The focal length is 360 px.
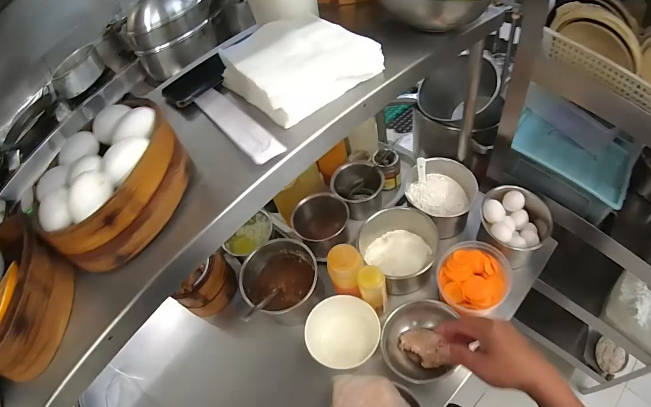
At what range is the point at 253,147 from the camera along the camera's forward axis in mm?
325

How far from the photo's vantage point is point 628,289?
77.7 centimetres

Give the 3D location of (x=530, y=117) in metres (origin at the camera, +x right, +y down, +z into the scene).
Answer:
(0.479, -0.219, 0.743)

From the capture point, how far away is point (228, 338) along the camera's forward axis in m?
0.716

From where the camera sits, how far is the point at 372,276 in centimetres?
58.7

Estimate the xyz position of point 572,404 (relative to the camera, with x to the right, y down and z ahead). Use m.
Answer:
(0.279, 0.224, 0.292)

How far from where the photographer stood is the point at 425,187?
0.761 meters

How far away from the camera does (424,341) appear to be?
2.021 ft

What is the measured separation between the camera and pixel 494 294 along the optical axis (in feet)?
2.006

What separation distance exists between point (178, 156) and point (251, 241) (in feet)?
1.549

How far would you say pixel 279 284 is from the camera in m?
0.727

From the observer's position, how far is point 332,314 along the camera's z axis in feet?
2.105

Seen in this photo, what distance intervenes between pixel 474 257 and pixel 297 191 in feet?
1.275

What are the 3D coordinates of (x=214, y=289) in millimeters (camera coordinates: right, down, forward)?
(-233, 172, 709)
